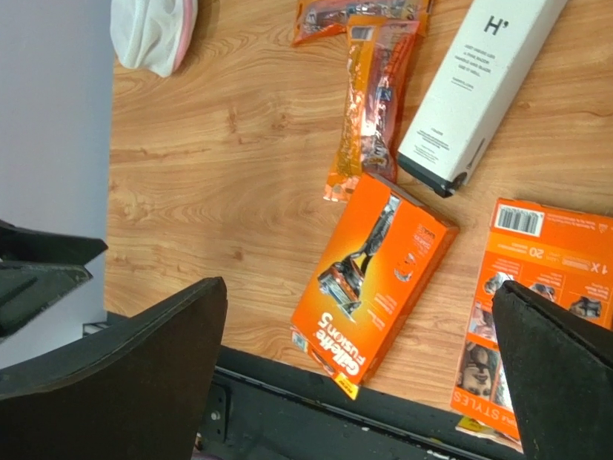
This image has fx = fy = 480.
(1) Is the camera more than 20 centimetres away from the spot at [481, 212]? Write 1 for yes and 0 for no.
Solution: 1
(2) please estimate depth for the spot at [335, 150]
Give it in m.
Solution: Its depth is about 0.501 metres.
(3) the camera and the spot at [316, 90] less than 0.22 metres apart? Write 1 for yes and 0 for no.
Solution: 0
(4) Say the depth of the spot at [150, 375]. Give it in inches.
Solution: It's 4.0 inches away.
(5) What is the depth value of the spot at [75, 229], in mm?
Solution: The spot at [75, 229] sits about 858 millimetres away.
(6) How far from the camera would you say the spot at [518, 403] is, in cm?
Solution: Its depth is about 11.9 centimetres.
